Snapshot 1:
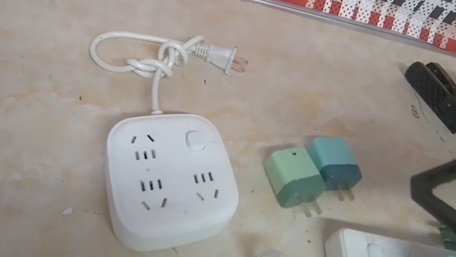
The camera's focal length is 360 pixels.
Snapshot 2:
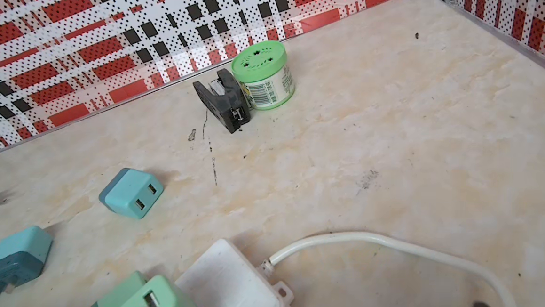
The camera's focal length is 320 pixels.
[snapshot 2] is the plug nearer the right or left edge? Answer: left
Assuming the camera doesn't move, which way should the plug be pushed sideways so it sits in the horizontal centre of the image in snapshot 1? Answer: left
